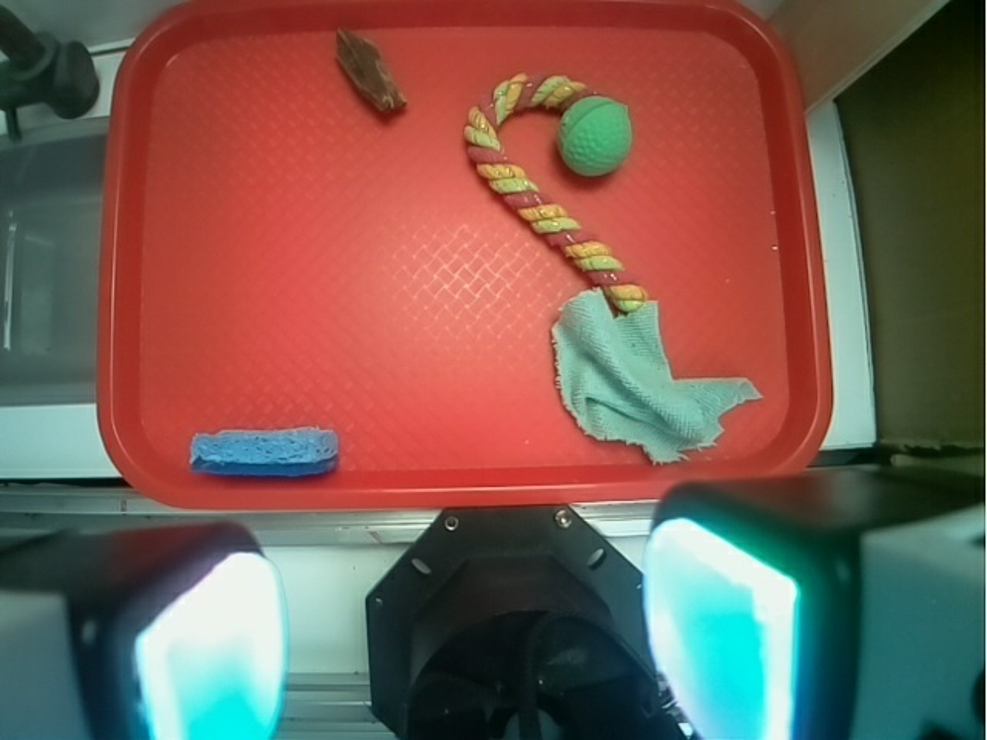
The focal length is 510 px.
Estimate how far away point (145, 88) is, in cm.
29.4
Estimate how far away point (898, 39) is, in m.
0.221
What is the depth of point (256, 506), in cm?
26.9
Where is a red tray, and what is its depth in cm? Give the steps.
Location: (139, 310)
Edges: (102, 255), (819, 255)
Size in the image = 819 - 102 = 717 px
Physical size ~ 41.5 cm
Depth = focal length * physical size / size in the image = 510 * 41.5 / 717 = 29.5 cm
